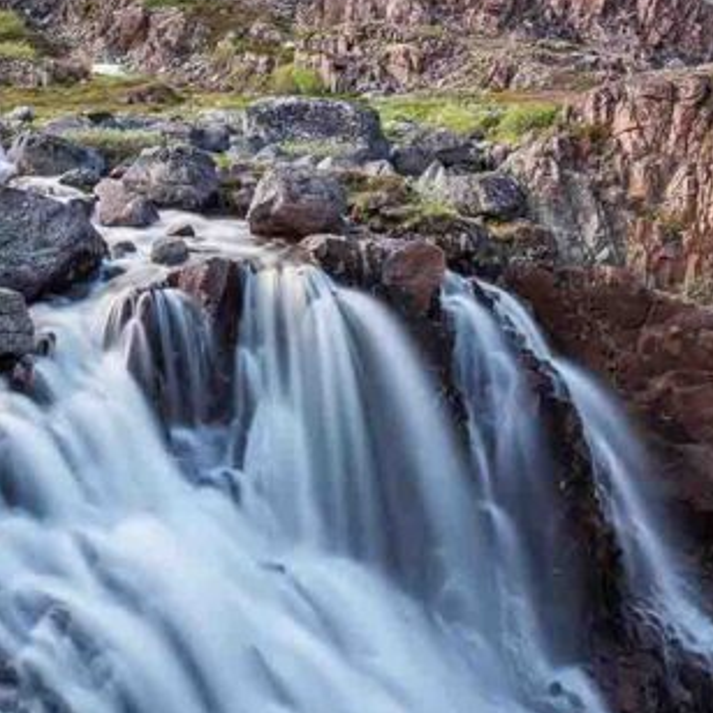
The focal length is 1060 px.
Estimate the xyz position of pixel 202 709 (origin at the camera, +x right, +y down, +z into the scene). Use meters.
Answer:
(-0.91, 2.06, 6.45)

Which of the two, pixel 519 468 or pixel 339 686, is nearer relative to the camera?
pixel 339 686

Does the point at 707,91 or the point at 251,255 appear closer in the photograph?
the point at 251,255

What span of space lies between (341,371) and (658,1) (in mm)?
55606

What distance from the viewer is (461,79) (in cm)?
4296

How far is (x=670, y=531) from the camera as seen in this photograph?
11225 mm

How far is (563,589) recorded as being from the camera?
32.6 feet

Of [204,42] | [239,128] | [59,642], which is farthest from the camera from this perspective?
[204,42]

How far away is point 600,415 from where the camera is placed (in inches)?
445

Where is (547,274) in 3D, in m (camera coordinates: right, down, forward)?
(2.19, -0.96, 12.26)

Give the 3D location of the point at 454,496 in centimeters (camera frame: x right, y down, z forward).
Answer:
(87, 124, 969)

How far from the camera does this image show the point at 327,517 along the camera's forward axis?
28.8 feet

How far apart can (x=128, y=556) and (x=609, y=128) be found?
11.6 metres

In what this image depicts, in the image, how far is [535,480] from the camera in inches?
406

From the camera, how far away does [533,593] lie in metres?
9.74

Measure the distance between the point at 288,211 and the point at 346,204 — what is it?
1291mm

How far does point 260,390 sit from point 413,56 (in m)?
40.8

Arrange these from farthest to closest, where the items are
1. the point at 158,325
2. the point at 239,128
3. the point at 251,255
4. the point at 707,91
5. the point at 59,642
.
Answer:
the point at 239,128
the point at 707,91
the point at 251,255
the point at 158,325
the point at 59,642

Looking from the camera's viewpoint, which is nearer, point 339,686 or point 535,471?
point 339,686

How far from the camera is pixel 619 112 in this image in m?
16.2

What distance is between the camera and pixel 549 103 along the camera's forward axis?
21533mm

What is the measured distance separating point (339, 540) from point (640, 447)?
4171mm

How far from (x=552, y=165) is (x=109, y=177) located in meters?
6.52
